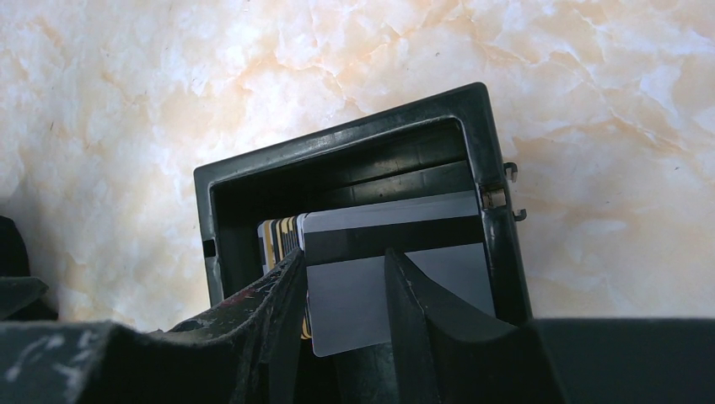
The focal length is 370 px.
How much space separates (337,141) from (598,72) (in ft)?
0.417

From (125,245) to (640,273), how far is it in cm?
33.3

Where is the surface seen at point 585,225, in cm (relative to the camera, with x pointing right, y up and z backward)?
(10.4, -1.0, -16.6)

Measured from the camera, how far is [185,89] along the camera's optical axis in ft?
0.861

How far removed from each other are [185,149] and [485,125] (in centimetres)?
22.2

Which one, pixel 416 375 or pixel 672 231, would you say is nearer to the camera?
pixel 416 375

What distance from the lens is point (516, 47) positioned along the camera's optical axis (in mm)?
178

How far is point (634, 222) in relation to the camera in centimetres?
15.9

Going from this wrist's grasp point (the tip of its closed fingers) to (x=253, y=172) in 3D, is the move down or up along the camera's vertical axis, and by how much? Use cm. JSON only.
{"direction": "up", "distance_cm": 3.3}

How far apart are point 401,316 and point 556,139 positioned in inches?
4.86

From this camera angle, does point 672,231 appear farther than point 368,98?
No

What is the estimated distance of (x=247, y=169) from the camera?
14.4 cm

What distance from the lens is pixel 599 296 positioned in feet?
0.536

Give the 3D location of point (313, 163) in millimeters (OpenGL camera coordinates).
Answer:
(-17, 16, -140)

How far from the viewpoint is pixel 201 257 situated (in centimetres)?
25.4

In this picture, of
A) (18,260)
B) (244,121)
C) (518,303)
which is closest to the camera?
(518,303)

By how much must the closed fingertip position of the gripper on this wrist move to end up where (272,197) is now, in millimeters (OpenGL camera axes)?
(-37, 24, -27)

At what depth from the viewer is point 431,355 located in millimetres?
66

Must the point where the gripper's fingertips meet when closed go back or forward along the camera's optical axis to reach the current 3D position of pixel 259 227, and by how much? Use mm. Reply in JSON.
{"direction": "forward", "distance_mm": 19}

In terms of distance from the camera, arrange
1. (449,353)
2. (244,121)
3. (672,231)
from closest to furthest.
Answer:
(449,353) → (672,231) → (244,121)

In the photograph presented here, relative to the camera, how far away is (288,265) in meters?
0.120

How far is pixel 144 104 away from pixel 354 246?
0.759ft

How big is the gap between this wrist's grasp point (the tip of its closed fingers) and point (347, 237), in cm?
0.9

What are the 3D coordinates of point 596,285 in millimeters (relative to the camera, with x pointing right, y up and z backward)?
(108, -37, -164)

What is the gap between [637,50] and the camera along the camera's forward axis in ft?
0.521

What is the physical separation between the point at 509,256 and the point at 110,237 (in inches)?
12.04
